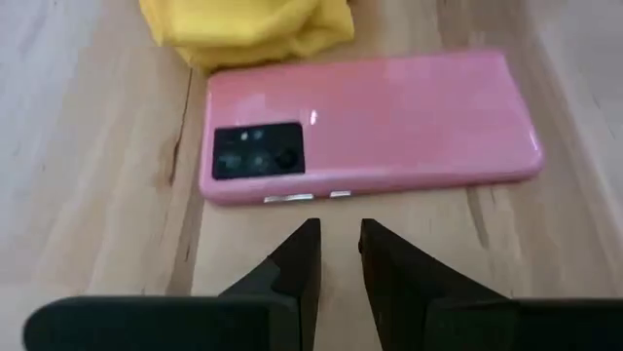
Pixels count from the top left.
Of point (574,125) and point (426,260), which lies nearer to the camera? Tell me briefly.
Depth-wise, of point (574,125) and point (426,260), the nearer is point (426,260).

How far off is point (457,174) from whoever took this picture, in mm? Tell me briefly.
The camera depth at point (457,174) is 142 millimeters.

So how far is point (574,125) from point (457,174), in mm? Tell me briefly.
The distance from point (574,125) to point (457,174) is 66 millimeters.

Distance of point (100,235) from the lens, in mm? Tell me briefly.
The depth of point (100,235) is 141 millimeters.

